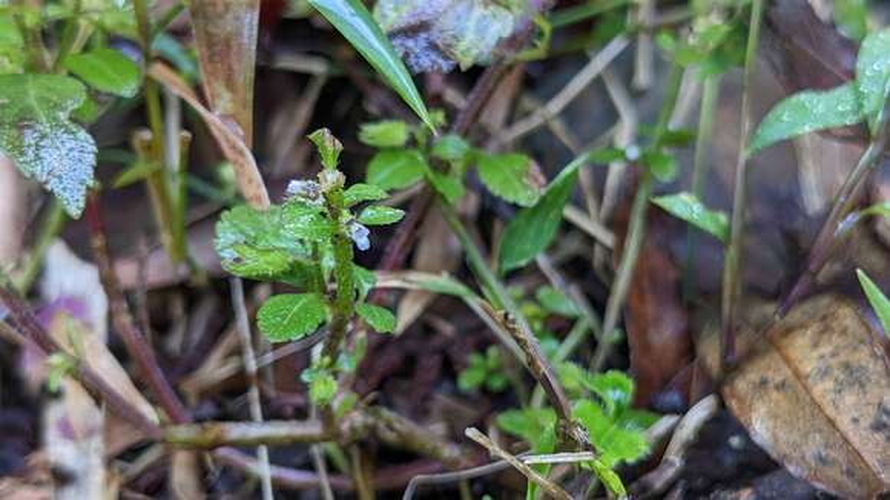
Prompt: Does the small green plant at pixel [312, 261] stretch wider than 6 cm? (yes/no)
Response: no

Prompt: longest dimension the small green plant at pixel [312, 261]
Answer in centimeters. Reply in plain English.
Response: I'd put the small green plant at pixel [312, 261] at 5 cm.

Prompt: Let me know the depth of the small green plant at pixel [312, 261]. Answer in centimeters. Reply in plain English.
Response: 28 cm from the camera.

